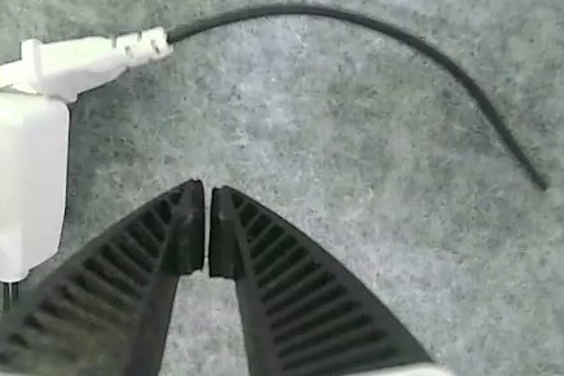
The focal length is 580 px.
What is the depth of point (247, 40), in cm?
17.6
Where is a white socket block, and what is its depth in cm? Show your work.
Position in the image: (3, 138)
Edges: (5, 92), (5, 282)
Apparent size = 282 - 92 = 190 px
True size ~ 5.3 cm
Distance = focal length * true size / apparent size = 580 * 5.3 / 190 = 16.2 cm
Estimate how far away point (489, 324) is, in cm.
18.1
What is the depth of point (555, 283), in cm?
17.9
